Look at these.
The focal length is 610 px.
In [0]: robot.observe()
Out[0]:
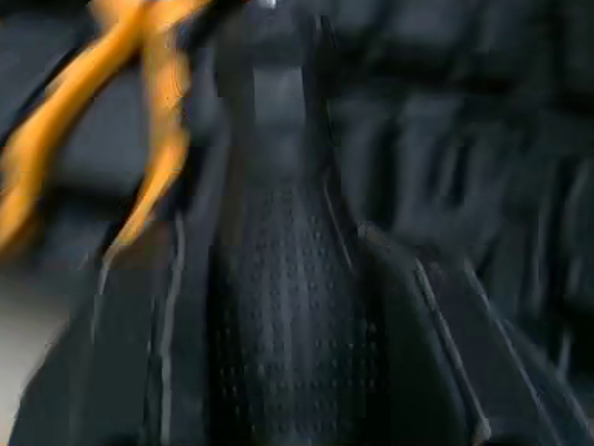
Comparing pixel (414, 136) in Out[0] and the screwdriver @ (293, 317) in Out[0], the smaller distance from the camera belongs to the screwdriver @ (293, 317) in Out[0].
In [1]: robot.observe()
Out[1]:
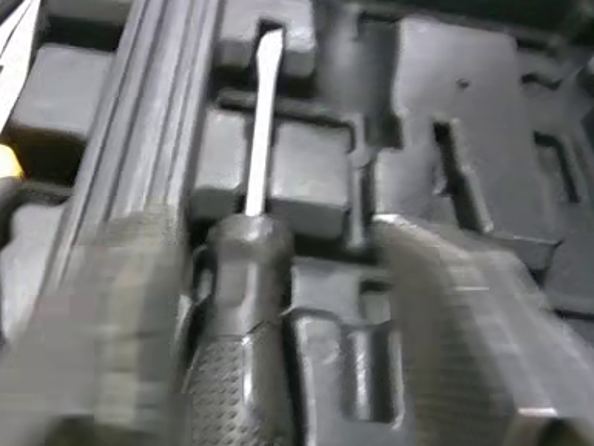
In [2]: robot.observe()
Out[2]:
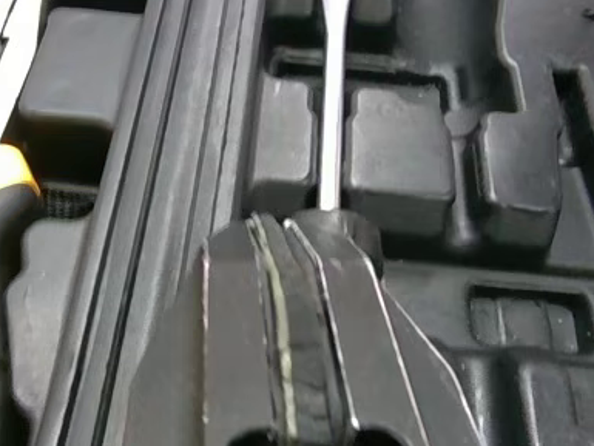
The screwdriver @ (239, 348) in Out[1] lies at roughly 11.8 cm from the camera.
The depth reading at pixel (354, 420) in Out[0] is 6.6 cm.
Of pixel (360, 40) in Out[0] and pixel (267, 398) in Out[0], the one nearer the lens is pixel (267, 398) in Out[0].
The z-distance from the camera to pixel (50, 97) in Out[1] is 15.4 cm.
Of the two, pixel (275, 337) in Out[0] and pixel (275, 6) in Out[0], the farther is pixel (275, 6) in Out[0].
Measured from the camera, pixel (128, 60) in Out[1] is 16.3 cm away.
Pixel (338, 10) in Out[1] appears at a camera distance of 22.8 cm.
